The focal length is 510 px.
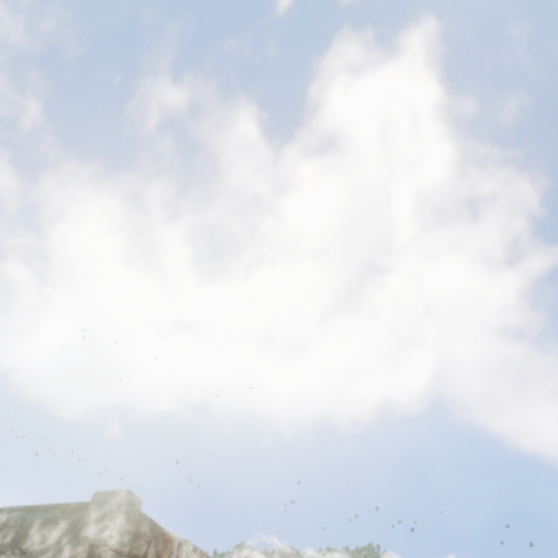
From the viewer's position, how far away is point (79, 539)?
3.87 meters

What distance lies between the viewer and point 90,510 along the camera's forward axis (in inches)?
159

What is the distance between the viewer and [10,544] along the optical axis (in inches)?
166

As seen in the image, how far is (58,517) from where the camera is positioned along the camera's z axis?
419cm

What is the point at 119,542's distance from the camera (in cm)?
375

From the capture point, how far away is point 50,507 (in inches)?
171

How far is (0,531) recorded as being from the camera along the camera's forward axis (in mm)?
4400

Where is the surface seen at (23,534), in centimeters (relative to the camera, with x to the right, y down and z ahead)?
(-239, 238, 423)

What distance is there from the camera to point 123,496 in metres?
4.00

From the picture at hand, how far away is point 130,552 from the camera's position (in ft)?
12.8
